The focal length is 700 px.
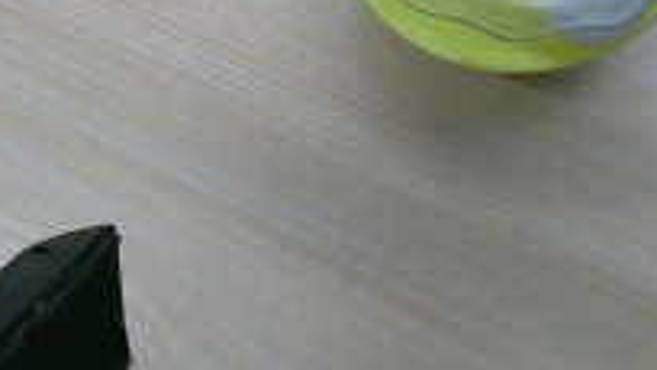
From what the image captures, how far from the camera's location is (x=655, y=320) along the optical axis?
180 millimetres

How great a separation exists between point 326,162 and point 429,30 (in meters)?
0.054

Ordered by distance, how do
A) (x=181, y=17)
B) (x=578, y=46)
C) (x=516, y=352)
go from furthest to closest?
(x=181, y=17) → (x=516, y=352) → (x=578, y=46)

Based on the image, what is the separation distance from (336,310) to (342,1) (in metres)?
0.087

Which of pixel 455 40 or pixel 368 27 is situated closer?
pixel 455 40

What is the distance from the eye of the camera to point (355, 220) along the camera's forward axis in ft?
0.636

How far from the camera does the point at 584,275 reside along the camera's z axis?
0.604 feet

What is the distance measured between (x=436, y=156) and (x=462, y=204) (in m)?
0.015

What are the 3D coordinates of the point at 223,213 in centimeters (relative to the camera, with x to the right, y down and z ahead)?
(-2.9, 0.8, 19.9)

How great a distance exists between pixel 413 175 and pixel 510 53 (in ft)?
0.164

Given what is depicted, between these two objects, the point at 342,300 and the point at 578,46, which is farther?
the point at 342,300

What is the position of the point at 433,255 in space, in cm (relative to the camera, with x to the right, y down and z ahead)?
(2.9, 1.9, 19.0)

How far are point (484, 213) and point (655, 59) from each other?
0.062 meters

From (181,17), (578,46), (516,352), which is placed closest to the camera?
(578,46)

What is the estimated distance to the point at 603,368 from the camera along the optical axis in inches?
7.11

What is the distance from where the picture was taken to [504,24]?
0.145 m

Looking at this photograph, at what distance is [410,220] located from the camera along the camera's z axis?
0.192 metres

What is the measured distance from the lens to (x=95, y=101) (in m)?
0.208

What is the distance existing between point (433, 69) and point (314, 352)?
8.5cm

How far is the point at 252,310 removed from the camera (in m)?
0.195

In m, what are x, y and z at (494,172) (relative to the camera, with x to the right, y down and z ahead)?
(0.045, -0.003, 0.190)

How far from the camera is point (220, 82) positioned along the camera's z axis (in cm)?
20.3
